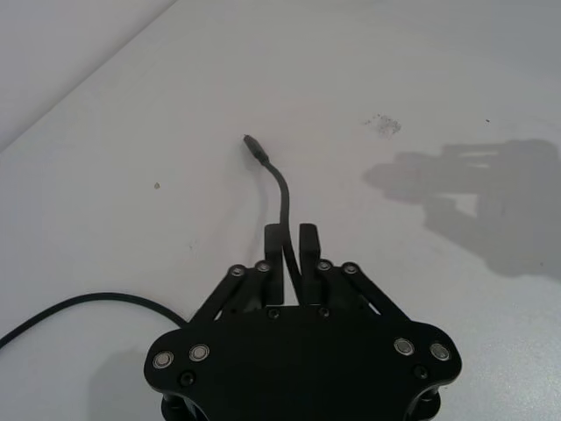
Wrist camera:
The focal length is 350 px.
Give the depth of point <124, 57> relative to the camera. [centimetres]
The depth is 36.6 centimetres.
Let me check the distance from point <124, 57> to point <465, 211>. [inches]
Close to 14.2 inches.
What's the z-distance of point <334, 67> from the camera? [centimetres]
Maybe 30.2 centimetres.
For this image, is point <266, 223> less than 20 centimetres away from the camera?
No.
